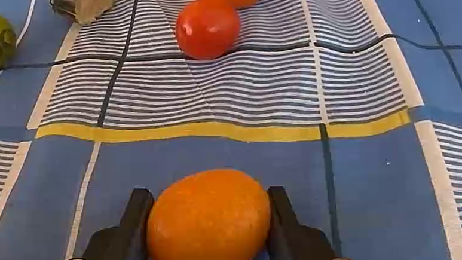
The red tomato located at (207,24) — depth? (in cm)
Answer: 16.1 cm.
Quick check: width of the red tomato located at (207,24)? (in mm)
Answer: 31 mm.
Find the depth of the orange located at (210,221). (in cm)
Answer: 9.6 cm.
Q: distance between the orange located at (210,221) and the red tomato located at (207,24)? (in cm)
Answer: 9.3 cm.
